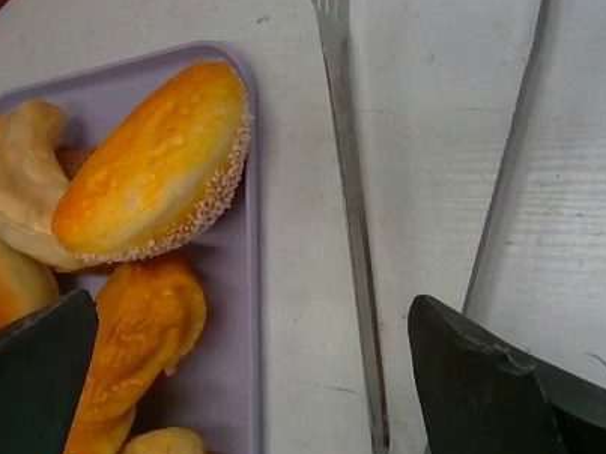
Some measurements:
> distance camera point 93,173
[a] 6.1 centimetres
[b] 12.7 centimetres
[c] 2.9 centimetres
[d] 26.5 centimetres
d
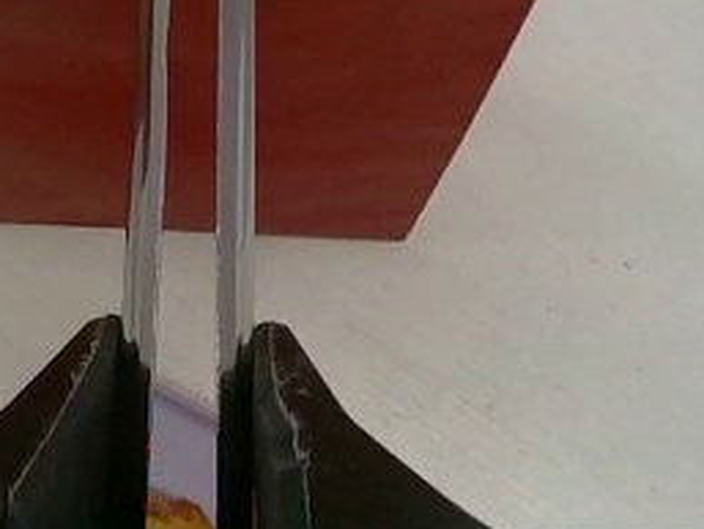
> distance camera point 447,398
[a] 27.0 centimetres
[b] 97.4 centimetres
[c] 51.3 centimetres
c
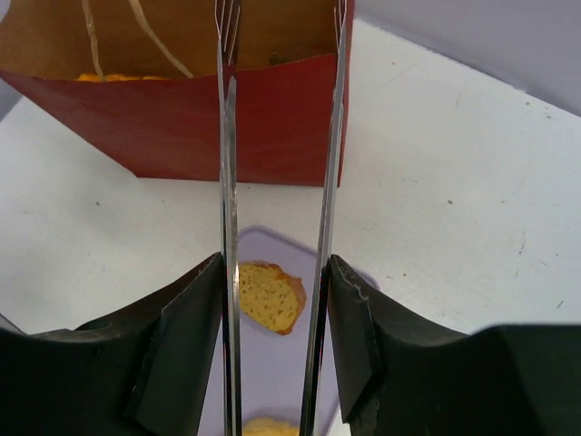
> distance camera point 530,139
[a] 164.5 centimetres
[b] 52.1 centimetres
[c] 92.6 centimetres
b
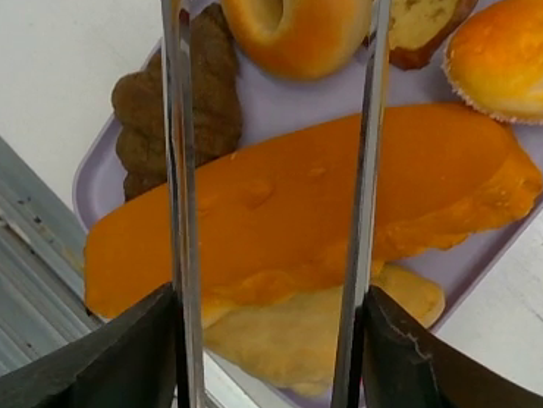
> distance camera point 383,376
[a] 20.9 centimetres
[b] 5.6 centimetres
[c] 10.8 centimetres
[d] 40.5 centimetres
c
